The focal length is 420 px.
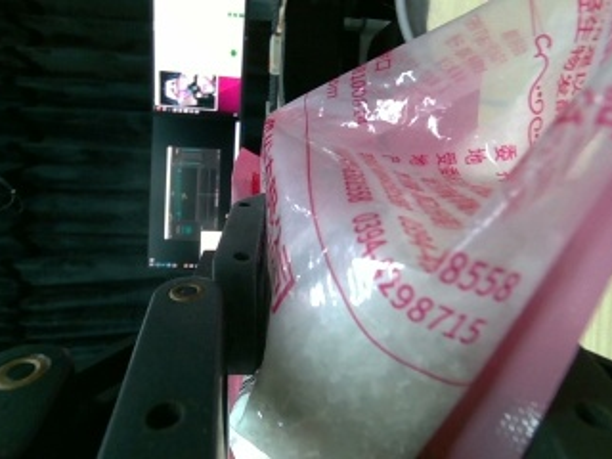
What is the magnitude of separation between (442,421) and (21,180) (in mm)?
2436

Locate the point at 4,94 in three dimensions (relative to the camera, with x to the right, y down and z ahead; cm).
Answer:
(-147.1, -65.9, 197.8)

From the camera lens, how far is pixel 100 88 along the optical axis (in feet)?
6.580

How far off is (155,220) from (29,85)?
3.228 feet

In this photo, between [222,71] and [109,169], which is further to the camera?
[109,169]

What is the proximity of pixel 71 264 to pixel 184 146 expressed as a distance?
35.84 inches

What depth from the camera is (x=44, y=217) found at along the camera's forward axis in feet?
6.696

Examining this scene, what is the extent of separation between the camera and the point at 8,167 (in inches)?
79.04

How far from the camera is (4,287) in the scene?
2.052 m

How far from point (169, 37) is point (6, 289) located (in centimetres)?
149.7

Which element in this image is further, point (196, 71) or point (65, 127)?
point (65, 127)

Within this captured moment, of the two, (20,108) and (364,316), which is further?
(20,108)

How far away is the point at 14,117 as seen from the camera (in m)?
1.990

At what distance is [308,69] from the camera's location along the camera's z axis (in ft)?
3.873

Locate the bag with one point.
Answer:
[427, 251]

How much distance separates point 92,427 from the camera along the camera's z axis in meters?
0.064

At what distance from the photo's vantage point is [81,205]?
2.051 metres

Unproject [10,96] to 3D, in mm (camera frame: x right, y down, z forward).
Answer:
(-1444, -650, 1980)
